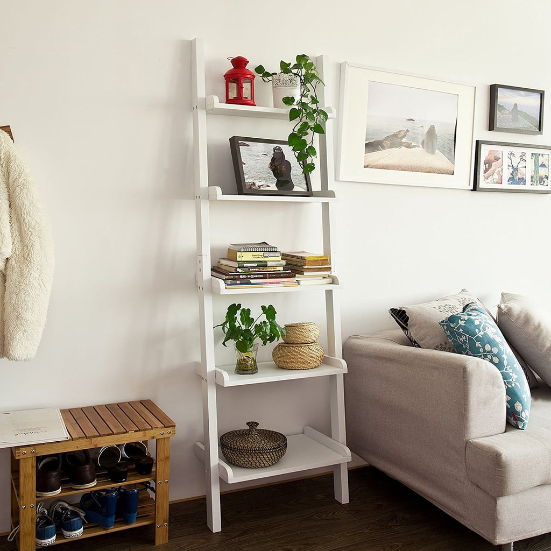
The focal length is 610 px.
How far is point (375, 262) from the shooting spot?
2803 mm

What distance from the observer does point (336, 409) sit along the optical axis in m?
2.49

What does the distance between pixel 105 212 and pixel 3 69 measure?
0.58 metres

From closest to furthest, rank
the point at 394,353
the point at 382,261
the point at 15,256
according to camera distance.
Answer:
the point at 15,256
the point at 394,353
the point at 382,261

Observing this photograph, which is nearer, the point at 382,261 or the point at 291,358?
the point at 291,358

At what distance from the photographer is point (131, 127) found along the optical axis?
228cm

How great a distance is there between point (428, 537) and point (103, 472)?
1.18 meters

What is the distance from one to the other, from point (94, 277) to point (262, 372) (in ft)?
2.39

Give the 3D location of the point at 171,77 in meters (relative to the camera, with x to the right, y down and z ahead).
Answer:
(-0.40, -0.76, 2.34)

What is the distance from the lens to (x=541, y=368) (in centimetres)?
254

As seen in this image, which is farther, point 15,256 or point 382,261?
point 382,261

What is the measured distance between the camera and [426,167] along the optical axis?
288 centimetres

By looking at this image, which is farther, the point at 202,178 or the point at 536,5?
the point at 536,5

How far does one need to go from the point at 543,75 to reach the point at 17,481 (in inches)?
121

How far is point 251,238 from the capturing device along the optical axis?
100 inches

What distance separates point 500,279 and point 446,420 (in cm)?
131

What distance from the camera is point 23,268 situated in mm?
1958

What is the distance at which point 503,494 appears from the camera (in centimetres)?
187

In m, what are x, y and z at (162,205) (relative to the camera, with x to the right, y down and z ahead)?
(-0.44, -0.27, 2.36)

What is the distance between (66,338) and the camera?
2223 millimetres

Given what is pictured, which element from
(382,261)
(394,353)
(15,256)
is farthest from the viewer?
(382,261)

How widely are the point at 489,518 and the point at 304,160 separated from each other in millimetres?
1418

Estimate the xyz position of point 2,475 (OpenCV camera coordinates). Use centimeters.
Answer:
(-95, 70, 212)
